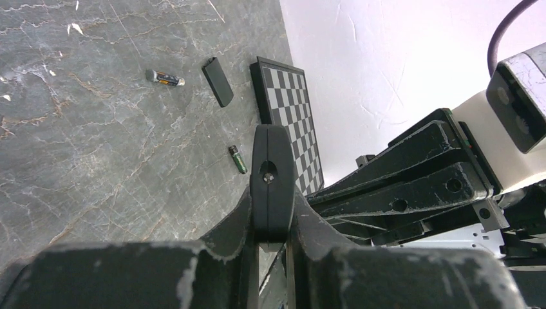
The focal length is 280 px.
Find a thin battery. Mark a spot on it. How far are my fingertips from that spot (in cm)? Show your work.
Where the fingertips would meet: at (273, 190), depth ≈ 14.9 cm
Thin battery: at (156, 76), depth ≈ 24.6 cm
Ahead = object depth − fingertip depth = 24.6 − 14.9 = 9.7 cm
Right of the fingertips ≈ -10.6 cm
Down from the fingertips ≈ -8.8 cm
Straight-line distance = √(ahead² + right² + down²) = √(9.7² + (-10.6)² + (-8.8)²) = 16.8 cm
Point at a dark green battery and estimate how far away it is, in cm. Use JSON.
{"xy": [237, 158], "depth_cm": 37.1}
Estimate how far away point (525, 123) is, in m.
0.14
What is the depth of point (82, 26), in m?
0.20
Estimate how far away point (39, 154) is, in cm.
16.2
